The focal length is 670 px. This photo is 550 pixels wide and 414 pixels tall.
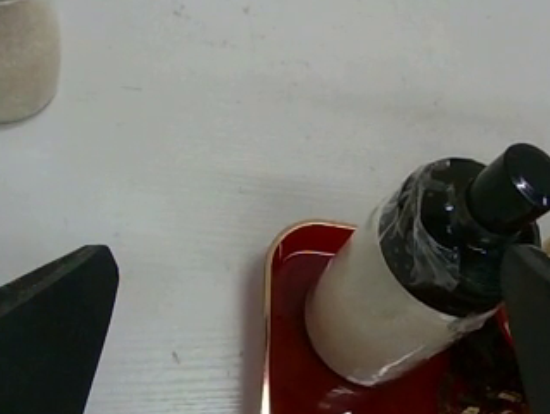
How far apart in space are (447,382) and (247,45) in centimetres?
22.4

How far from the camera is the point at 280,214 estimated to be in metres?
0.35

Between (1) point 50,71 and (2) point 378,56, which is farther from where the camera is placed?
(2) point 378,56

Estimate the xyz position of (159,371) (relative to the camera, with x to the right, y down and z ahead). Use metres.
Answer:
(-0.049, 0.071, 0.296)

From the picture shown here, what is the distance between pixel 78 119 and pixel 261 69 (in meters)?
0.11

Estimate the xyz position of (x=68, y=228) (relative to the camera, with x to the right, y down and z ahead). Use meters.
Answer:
(-0.094, 0.010, 0.316)

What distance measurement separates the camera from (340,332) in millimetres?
288

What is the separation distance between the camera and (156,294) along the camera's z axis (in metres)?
0.31

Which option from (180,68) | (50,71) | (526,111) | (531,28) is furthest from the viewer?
(531,28)

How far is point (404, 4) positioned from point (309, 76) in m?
0.12

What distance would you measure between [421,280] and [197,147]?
16.6cm

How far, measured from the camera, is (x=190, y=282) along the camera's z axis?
0.32m

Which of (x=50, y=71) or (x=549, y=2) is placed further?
(x=549, y=2)

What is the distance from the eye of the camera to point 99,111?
0.35 metres

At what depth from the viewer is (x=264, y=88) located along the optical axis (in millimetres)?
393

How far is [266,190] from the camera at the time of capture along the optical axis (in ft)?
1.18

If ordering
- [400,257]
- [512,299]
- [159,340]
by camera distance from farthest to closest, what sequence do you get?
[159,340] > [400,257] > [512,299]

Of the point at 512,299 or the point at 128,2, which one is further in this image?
the point at 128,2

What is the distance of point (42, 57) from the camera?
0.32 metres

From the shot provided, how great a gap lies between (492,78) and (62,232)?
30.4cm

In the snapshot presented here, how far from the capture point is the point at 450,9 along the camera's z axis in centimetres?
48.4

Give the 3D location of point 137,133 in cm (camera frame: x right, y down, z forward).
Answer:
(-7.1, -3.8, 35.2)

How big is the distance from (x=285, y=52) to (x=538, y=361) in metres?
0.32
